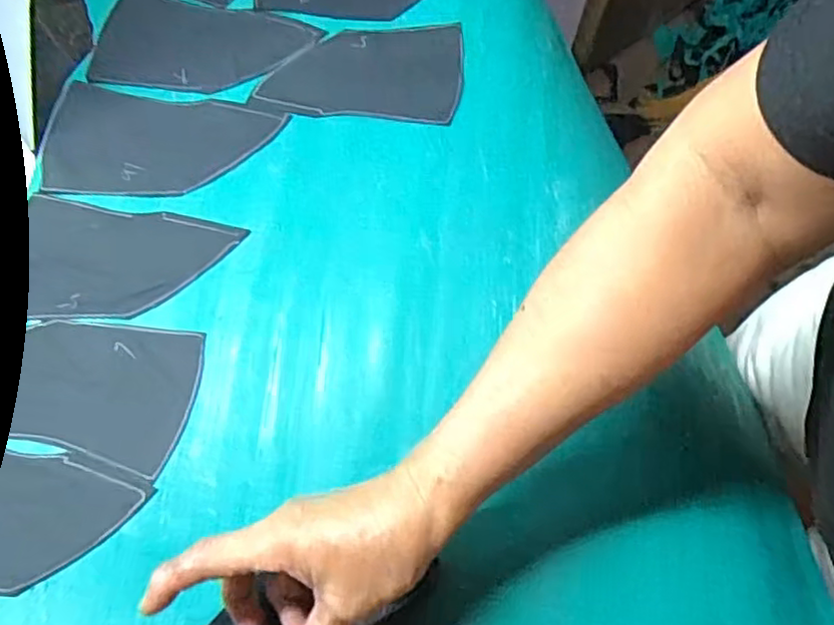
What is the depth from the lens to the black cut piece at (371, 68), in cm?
52.3
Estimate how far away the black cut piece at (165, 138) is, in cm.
50.2
